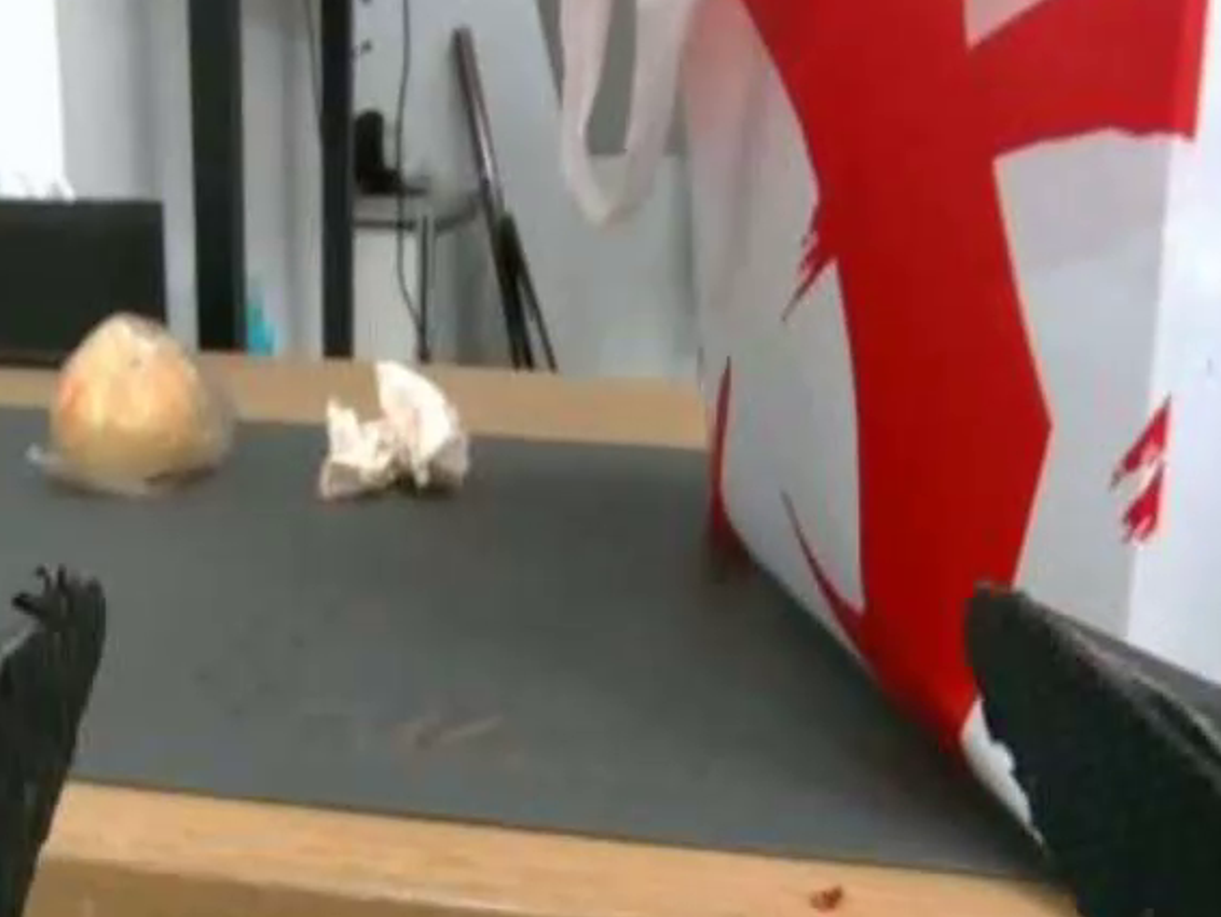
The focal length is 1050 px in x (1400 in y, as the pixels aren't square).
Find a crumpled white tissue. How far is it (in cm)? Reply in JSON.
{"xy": [395, 432], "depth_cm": 53.2}
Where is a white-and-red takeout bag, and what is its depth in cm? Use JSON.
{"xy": [1062, 227], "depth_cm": 22.4}
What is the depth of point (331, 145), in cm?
149.0
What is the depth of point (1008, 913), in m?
0.241
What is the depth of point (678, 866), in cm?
25.6
